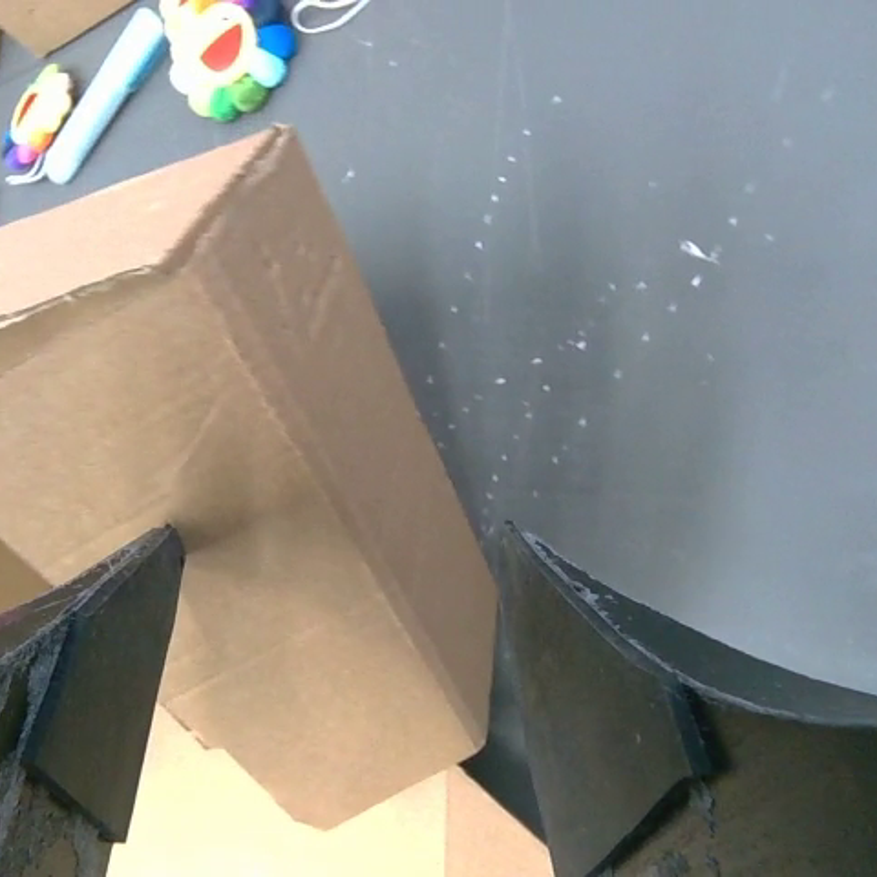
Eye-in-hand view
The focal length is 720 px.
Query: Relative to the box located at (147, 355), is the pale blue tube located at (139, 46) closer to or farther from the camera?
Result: farther
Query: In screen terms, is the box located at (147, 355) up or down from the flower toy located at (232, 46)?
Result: down
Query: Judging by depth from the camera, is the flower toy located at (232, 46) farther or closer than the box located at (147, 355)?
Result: farther
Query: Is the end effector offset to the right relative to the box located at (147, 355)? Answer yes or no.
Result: yes
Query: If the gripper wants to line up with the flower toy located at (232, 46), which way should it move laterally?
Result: left
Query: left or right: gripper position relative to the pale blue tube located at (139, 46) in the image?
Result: right
